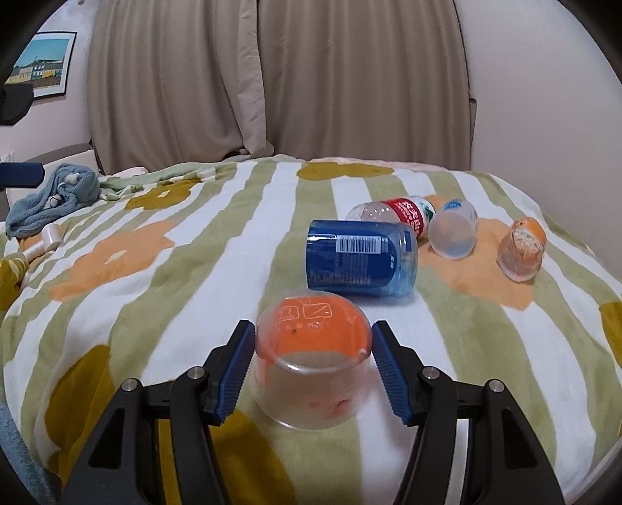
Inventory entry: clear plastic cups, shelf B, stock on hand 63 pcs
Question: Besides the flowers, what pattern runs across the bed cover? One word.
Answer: Stripes

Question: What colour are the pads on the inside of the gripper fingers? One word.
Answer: Blue

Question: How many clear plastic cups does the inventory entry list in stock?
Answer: 63 pcs

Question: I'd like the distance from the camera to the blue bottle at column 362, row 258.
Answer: Approximately 17 centimetres.

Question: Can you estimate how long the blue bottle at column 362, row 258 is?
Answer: Approximately 9 centimetres.

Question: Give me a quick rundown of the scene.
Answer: A black gripper with blue pads is positioned around a clear plastic cup with an orange marking, on a bed with a striped floral cover. Behind it lie a bottle with a blue label, another with a red label and a couple more cups. Closed curtains hang at the back, with a framed picture on the wall to the left.

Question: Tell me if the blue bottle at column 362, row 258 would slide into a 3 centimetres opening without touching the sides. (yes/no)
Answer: No.

